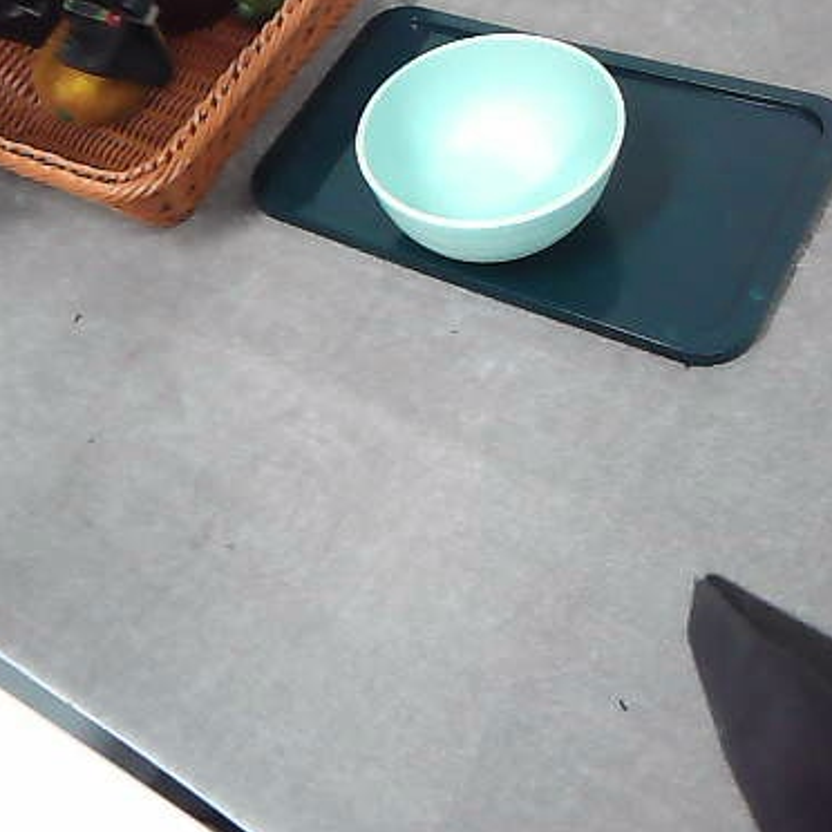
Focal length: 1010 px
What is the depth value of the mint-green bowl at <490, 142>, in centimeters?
Maybe 50.7 cm.

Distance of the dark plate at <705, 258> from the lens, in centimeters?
Roughly 45.8 cm.

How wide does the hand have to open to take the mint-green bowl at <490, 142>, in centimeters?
Just about 12.0 cm.

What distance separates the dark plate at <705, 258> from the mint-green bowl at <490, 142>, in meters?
I get 0.120 m.

